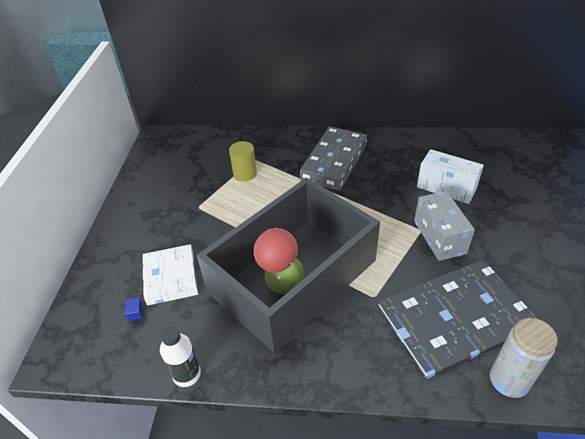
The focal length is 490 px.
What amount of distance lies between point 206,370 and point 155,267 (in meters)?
0.258

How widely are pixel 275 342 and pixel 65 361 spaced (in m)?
0.394

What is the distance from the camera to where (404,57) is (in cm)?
122.6

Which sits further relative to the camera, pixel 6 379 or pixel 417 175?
pixel 417 175

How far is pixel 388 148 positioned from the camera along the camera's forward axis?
1.309 m

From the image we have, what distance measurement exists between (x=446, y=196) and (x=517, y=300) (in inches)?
10.14

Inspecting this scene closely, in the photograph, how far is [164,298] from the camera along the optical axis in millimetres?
986

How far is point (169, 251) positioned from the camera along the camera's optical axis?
3.443ft

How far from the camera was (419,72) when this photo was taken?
125.2cm

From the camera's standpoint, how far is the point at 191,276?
1000 millimetres

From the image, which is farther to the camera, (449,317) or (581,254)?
(581,254)

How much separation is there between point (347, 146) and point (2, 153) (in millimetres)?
1640

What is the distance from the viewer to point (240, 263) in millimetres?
1013

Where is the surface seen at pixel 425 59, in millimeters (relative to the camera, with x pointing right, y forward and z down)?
(333, 1226, -401)

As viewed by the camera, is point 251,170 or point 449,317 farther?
point 251,170

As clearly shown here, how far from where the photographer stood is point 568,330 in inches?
35.62

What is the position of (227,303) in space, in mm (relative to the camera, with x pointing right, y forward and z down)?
(-126, 942, 162)

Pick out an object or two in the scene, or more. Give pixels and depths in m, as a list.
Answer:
- book [454, 317]: 0.922 m
- block [133, 309]: 0.956 m
- box [443, 225]: 0.998 m
- cylinder [243, 161]: 1.195 m
